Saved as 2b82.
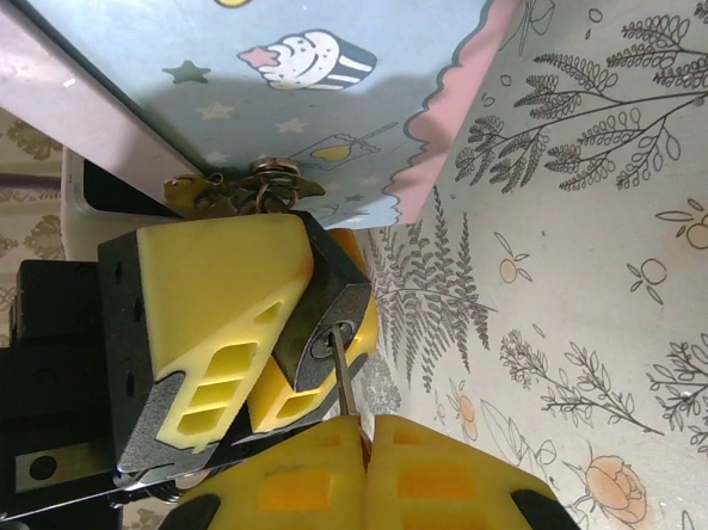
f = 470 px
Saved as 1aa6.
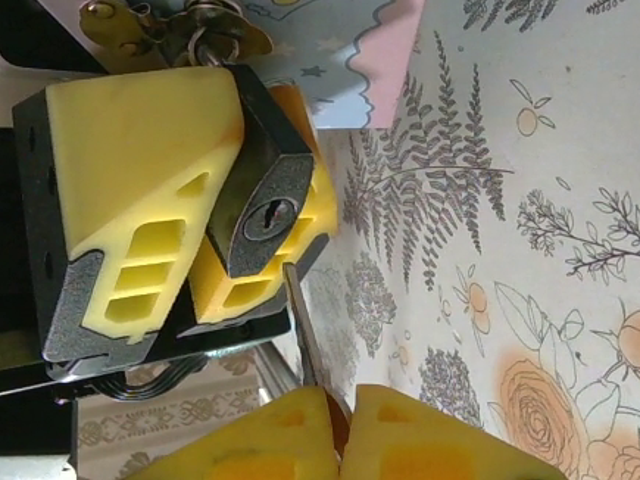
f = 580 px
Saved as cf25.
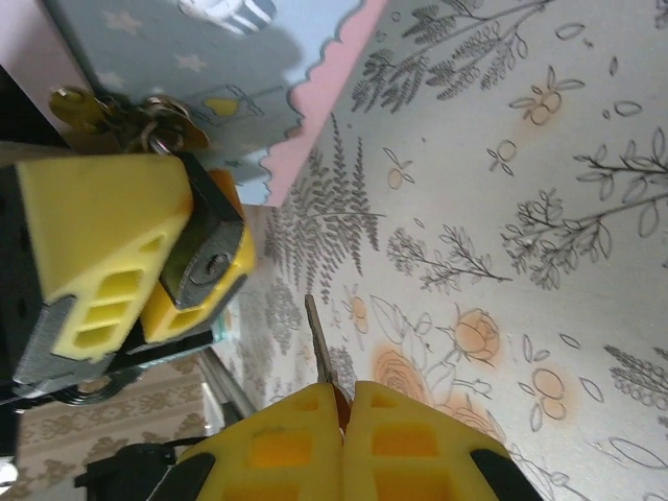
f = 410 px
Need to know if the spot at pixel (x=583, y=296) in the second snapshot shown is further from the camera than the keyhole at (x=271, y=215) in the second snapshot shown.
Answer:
Yes
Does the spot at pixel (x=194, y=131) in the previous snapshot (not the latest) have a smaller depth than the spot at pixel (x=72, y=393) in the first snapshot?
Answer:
Yes
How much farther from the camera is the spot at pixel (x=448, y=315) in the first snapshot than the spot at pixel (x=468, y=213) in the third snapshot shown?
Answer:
0.064 m
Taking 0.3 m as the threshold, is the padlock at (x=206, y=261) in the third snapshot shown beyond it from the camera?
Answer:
No
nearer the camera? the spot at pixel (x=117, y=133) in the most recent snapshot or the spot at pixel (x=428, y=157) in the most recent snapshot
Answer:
The spot at pixel (x=117, y=133) in the most recent snapshot
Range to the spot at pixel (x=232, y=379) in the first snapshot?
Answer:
Approx. 0.102 m
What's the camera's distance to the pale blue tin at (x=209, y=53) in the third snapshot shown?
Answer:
Approx. 0.089 m
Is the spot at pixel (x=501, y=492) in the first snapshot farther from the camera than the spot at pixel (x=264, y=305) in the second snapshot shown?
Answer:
No
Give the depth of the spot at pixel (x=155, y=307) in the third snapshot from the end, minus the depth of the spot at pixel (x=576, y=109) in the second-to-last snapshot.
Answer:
-0.041 m
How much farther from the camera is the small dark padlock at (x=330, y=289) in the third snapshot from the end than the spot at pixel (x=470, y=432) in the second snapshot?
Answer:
0.021 m
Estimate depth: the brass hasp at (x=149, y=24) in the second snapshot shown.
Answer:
Approx. 0.107 m
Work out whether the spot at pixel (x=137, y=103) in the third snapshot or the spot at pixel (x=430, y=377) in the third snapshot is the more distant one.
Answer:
The spot at pixel (x=430, y=377) in the third snapshot
